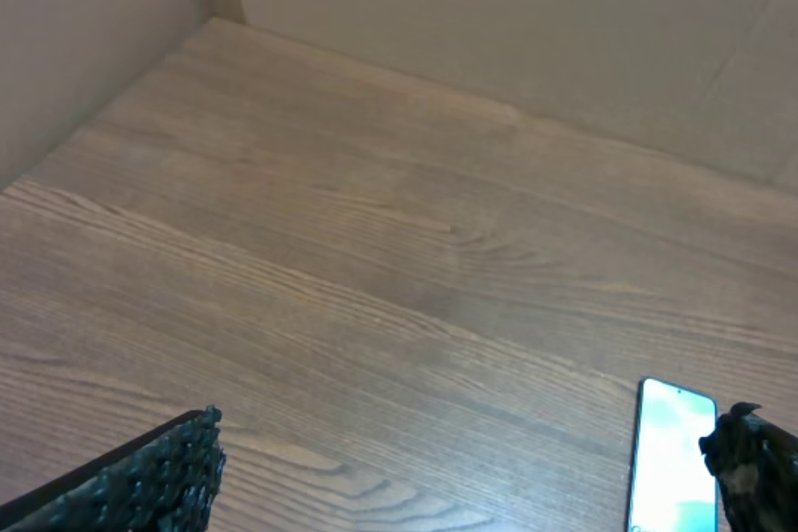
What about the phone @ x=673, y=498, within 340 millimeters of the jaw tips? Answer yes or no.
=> No.
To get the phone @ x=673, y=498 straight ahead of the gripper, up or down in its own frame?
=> Down.
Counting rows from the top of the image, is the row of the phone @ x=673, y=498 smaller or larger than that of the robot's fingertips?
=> Larger.
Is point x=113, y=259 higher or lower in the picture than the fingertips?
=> Higher.
